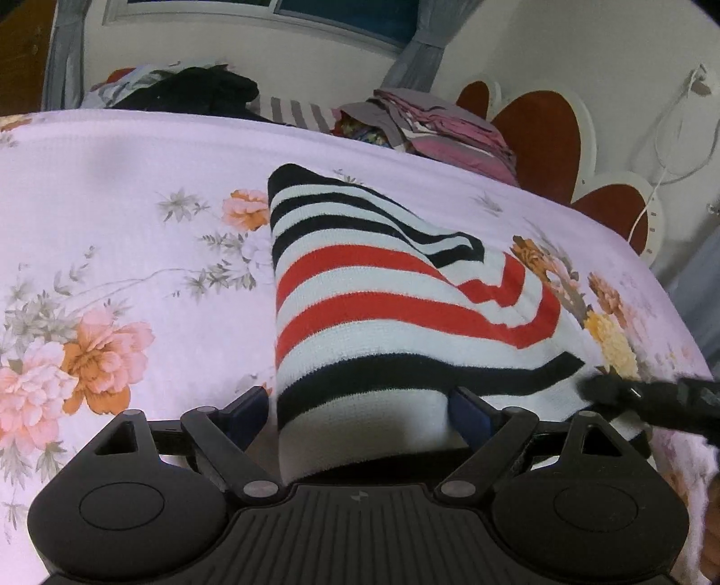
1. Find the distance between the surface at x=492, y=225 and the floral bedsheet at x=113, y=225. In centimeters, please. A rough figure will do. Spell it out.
forty-two centimetres
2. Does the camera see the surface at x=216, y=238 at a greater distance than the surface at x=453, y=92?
no
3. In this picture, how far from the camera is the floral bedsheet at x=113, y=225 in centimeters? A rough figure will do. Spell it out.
nineteen centimetres
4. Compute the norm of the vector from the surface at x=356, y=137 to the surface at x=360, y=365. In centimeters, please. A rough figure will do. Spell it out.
one hundred sixteen centimetres
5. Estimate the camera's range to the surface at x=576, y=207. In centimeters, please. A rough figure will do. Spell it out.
ninety-eight centimetres
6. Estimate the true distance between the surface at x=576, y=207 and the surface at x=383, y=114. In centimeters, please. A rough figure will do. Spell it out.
seventy-six centimetres
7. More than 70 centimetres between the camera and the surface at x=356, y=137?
yes
